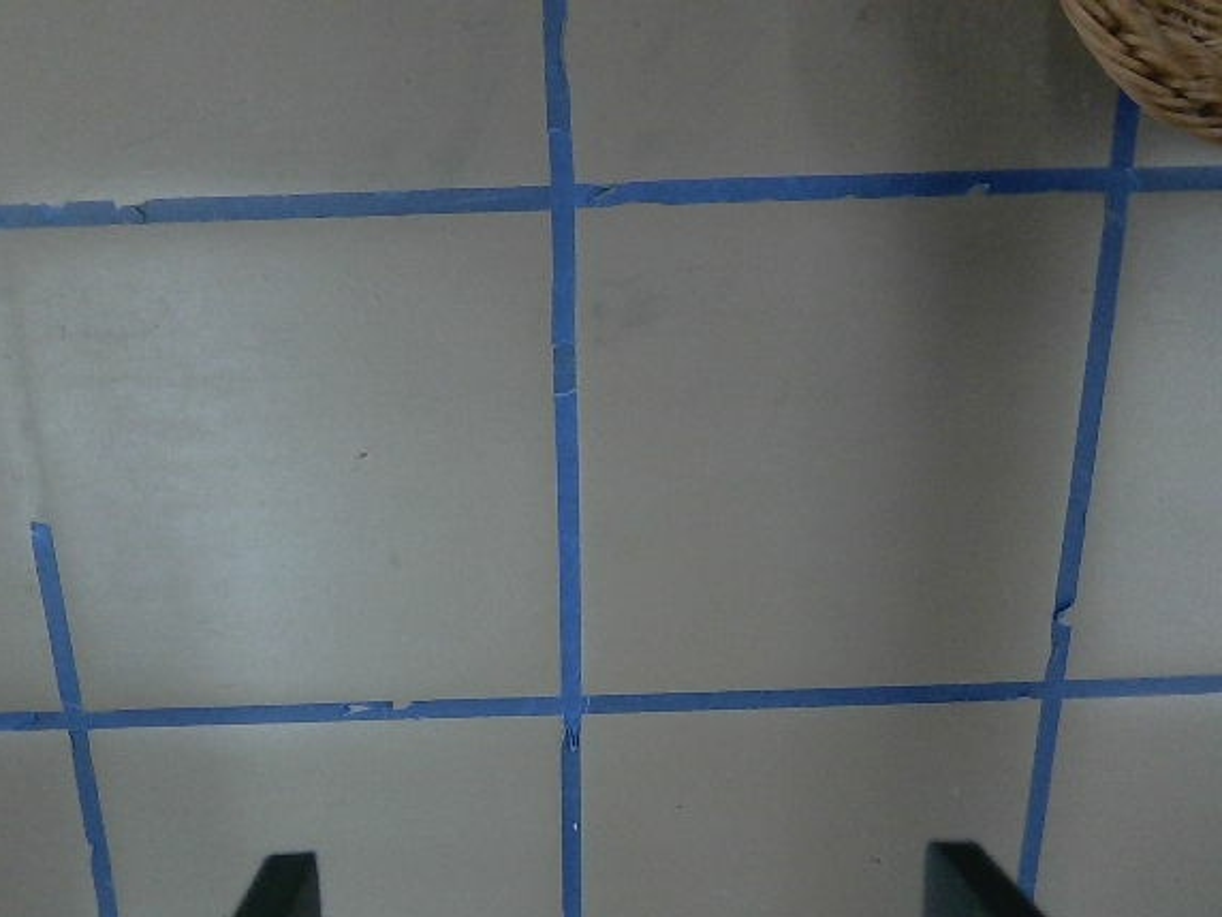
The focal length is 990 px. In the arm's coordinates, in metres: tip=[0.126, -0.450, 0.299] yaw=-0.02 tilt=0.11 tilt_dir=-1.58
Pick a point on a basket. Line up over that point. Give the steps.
Basket: at (1158, 48)
Where the gripper would land: (568, 492)
Offset right in the image ≈ 0.204 m
Offset up in the image ≈ 0.168 m
Image right, in the arm's axes = (cos(yaw), sin(yaw)) = (cos(-0.02), sin(-0.02)) = (1.000, -0.020)
Image up, in the arm's axes = (-sin(yaw), cos(yaw)) = (0.020, 1.000)
Move = offset right × image right + offset up × image up = 0.204 × (1.000, -0.020) + 0.168 × (0.020, 1.000) = (0.207, 0.164) m
Goal = tip + move = (0.126, -0.450) + (0.207, 0.164) = (0.333, -0.286) m
Length of the move = √(0.207² + 0.164²) = 0.264 m
Already lined up (within 0.02 m)? 0.264 ≥ 0.02, so no
